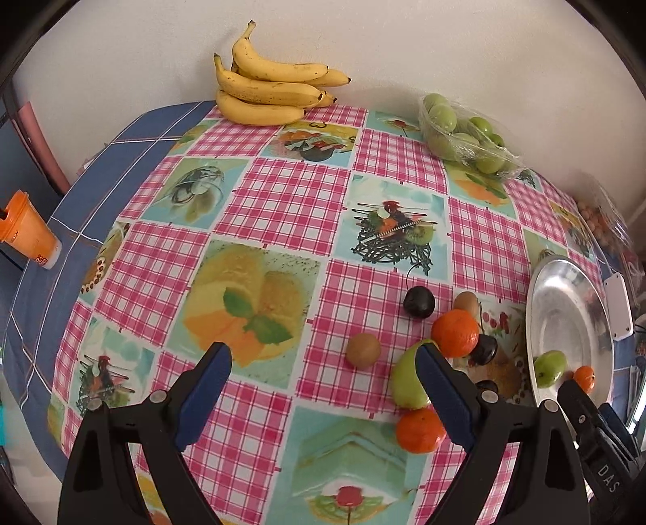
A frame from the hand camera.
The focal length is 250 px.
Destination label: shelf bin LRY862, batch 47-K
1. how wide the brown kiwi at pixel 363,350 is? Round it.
0.03 m
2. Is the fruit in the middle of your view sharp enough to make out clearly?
Yes, the fruit is reasonably sharp and evenly lit.
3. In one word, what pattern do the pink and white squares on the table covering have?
Checked
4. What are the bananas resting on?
A table with a patterned tablecloth
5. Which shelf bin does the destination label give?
The label gives shelf bin LRY862.
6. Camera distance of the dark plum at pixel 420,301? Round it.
0.19 m
